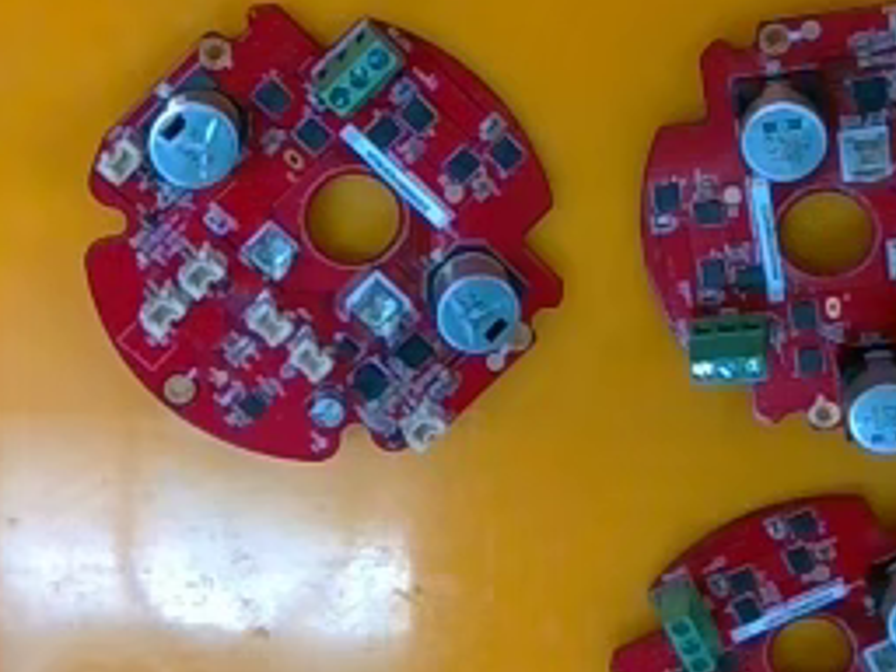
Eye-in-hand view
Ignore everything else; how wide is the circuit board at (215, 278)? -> Around 9.1 cm
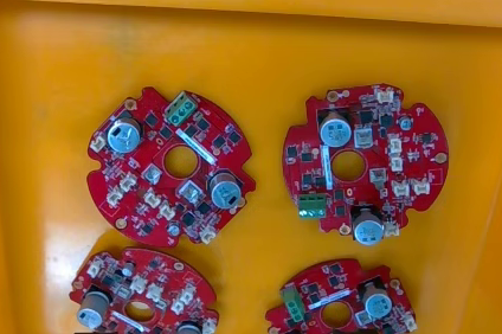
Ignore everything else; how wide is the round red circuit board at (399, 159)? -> Around 8.7 cm
